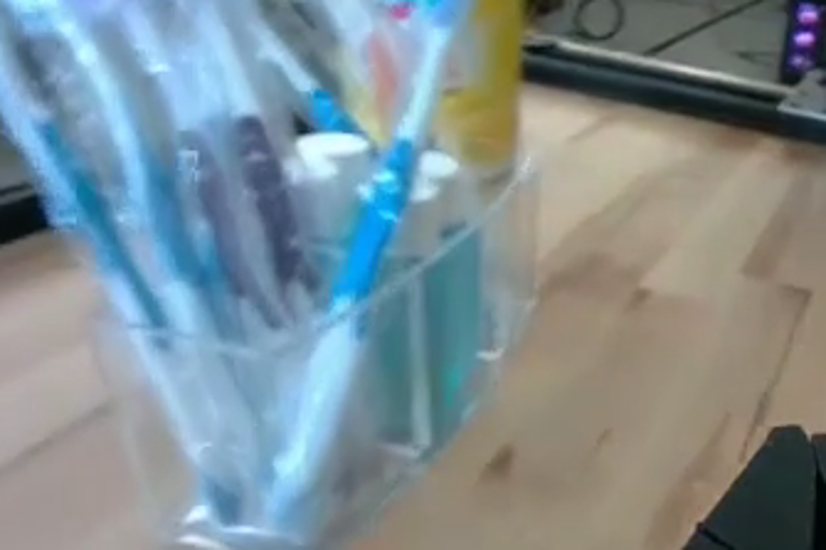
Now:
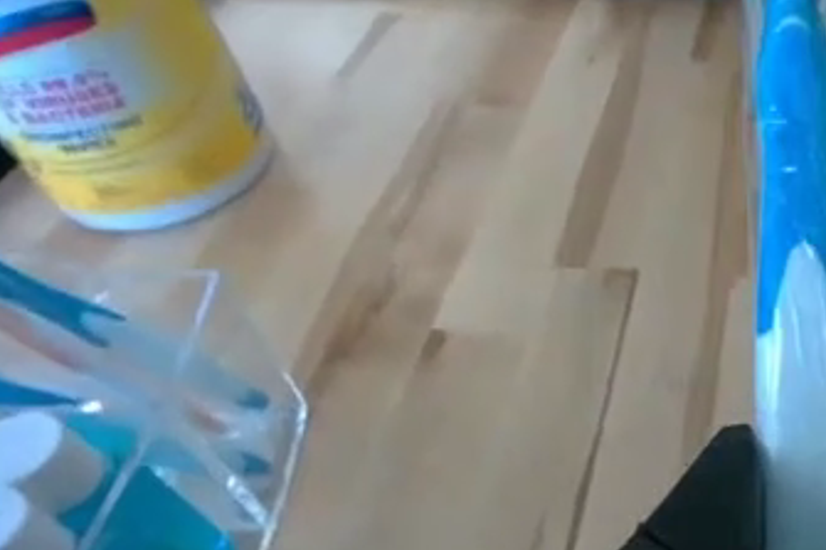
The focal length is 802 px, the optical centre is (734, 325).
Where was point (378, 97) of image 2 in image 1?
[600, 156]
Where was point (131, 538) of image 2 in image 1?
[450, 280]
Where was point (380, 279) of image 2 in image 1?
[597, 252]
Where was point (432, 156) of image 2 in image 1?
[642, 196]
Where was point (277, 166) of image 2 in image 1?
[516, 175]
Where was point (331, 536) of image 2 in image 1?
[545, 386]
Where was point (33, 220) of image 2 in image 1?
hidden
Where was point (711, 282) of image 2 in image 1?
out of view
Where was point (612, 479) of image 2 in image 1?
[789, 406]
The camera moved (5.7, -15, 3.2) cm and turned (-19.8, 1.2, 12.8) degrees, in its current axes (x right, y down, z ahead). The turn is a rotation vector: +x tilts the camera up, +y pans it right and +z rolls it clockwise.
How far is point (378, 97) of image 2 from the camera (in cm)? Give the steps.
Match in image 1: (600, 156)
Lens distortion: small
Without the rotation = (600, 156) rotated by (19.8, -1.2, -12.8) degrees = (489, -125)
Parallax in y = -125 − 97 = -222 px
Pixels from centre = -125 − 325 = -450 px
Depth = (focal length × move down − pixels from centre × move ahead) / parallax = (802 × (-15) − (-450) × 3.2) / (-222) = (-12030 − (-1440)) / (-222) = -10590 / (-222) = 47.7 cm
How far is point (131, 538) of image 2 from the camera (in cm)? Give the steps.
Match in image 1: (450, 280)
Lens distortion: too large to triangulate
Estimated depth ≈ 23.1 cm
